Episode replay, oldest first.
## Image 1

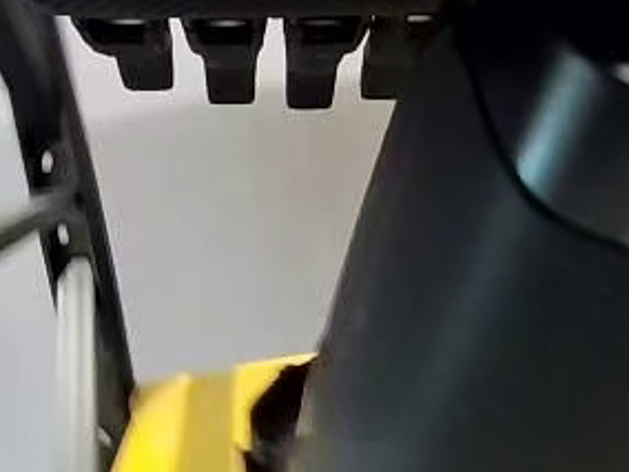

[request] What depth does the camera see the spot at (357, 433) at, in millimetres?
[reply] 79
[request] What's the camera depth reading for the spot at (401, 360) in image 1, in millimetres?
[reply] 71
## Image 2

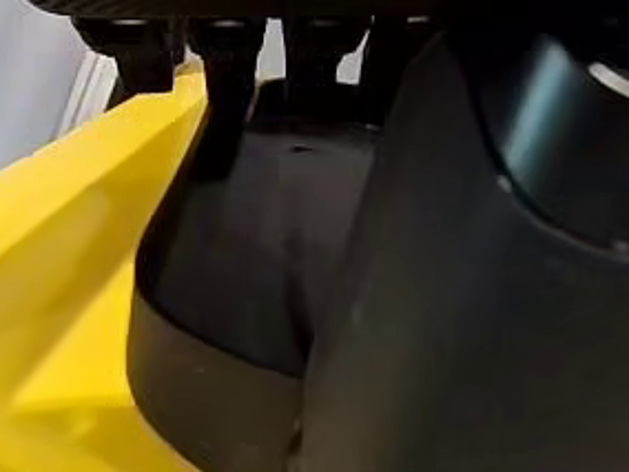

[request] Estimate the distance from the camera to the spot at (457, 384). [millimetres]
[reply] 65
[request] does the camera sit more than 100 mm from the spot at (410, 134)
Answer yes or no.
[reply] no
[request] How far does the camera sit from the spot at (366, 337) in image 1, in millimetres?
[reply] 75
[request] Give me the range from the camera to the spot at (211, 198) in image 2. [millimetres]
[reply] 161
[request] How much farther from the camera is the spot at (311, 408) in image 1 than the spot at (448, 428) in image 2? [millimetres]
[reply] 22
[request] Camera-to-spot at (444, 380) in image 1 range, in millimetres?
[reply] 68
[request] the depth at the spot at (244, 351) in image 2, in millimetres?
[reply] 143
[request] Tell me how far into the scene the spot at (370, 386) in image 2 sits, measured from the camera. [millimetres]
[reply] 72
